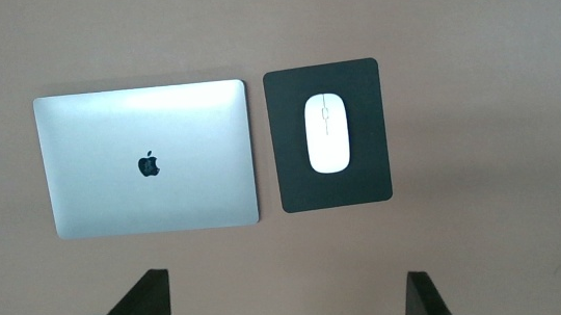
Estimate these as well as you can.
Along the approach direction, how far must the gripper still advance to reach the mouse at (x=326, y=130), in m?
0.406 m
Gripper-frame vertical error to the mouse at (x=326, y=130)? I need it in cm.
Up 4.0 cm
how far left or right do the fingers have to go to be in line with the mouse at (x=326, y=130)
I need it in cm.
Right 2.9 cm
